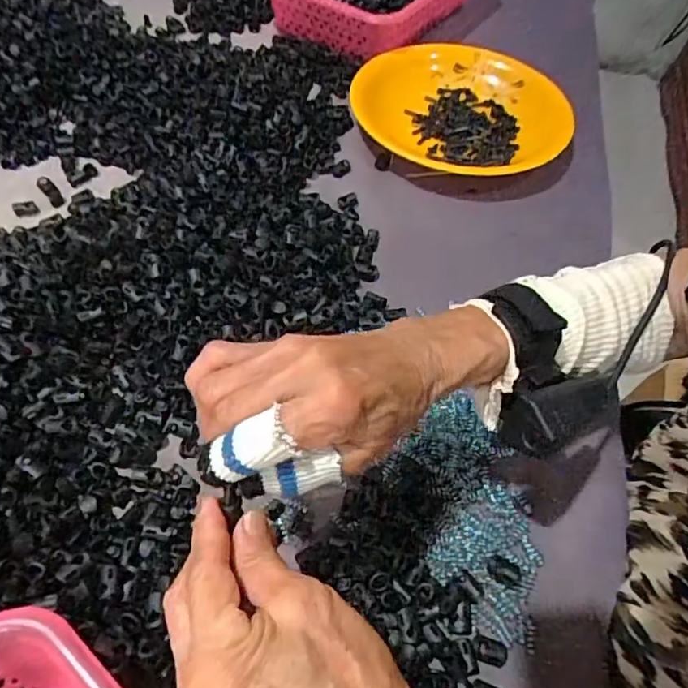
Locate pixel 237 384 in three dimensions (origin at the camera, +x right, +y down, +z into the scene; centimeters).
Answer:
(-4.8, 1.9, 24.8)

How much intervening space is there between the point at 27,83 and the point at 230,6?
1.018ft

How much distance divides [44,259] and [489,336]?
353 millimetres

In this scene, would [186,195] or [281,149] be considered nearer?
[186,195]

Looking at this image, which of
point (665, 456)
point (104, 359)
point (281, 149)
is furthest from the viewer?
point (281, 149)

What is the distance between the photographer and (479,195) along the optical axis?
58.2 centimetres

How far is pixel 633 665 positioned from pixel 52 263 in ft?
1.573

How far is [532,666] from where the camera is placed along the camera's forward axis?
1.079 feet

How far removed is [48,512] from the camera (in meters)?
0.346

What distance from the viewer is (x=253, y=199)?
0.521 m

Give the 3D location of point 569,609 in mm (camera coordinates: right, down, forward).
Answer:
(145, 170, 344)

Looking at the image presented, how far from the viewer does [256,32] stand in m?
0.764

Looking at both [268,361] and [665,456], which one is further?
[665,456]

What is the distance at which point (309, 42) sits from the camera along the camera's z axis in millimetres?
713

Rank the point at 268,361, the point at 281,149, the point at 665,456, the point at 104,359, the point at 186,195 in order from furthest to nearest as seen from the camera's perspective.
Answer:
the point at 281,149
the point at 186,195
the point at 104,359
the point at 665,456
the point at 268,361

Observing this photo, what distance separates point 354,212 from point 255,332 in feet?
0.615

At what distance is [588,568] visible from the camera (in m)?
0.358

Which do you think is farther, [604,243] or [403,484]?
[604,243]

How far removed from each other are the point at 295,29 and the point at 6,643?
0.736m

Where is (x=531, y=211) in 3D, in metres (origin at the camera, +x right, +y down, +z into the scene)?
(0.200, -0.141, 0.585)

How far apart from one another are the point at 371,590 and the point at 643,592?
16.1cm

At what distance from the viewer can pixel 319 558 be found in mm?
354

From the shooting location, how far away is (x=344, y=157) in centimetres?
59.8
